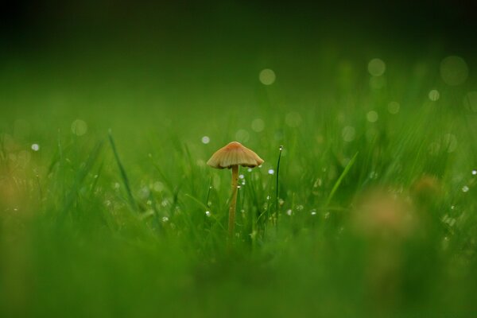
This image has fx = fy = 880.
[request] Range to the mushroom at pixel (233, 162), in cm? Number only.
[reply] 35.6
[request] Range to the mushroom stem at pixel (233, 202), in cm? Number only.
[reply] 35.1
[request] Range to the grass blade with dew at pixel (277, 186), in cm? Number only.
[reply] 36.9
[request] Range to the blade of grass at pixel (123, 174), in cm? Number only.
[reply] 37.0
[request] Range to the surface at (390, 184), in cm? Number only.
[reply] 38.2
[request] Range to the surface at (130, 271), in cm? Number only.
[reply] 30.0
